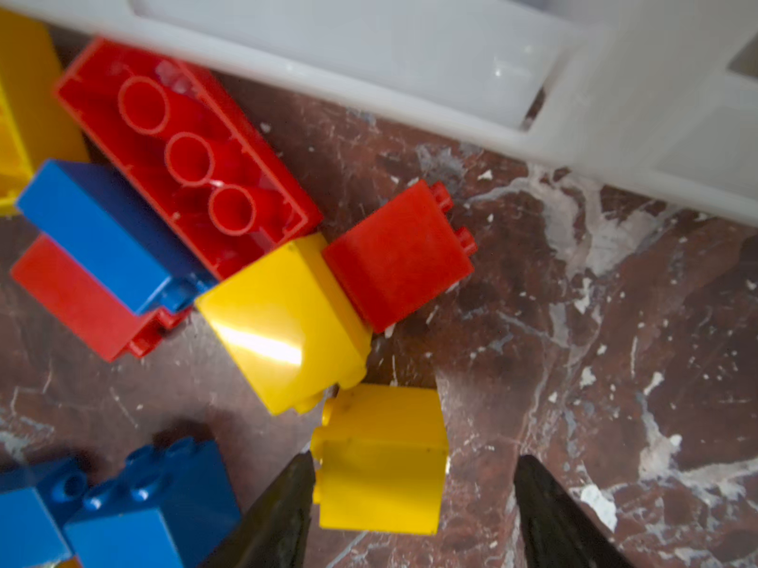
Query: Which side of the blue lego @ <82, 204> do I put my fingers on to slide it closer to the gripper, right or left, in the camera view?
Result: Left
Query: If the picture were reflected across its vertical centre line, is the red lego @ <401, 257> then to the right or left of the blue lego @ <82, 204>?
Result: Left
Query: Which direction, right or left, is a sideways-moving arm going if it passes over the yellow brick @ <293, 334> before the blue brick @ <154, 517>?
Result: Left
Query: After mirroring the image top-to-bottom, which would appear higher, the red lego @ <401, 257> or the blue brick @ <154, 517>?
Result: The blue brick
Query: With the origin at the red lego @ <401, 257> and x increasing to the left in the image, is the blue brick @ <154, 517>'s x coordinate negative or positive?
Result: Positive
